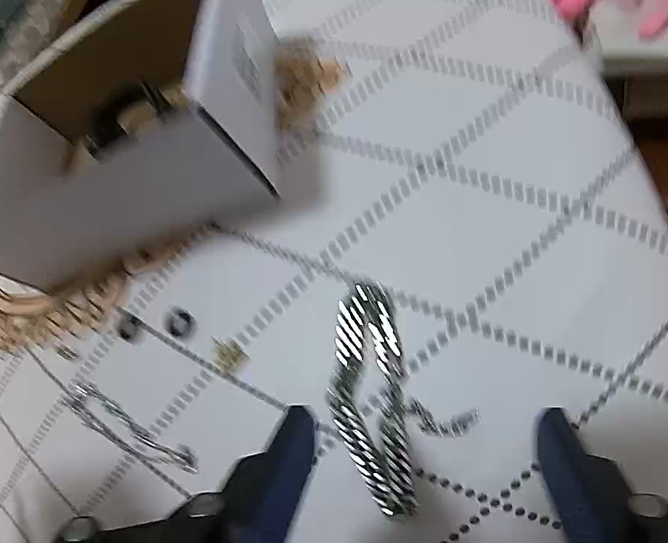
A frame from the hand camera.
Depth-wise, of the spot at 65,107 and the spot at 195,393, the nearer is the spot at 195,393.
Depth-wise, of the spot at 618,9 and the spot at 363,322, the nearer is the spot at 363,322.
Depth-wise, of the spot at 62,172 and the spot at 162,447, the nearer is the spot at 162,447.
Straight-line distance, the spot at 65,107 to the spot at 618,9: 64 cm.
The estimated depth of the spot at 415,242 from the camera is 18 cm.
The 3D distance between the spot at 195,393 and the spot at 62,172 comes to 20 cm.
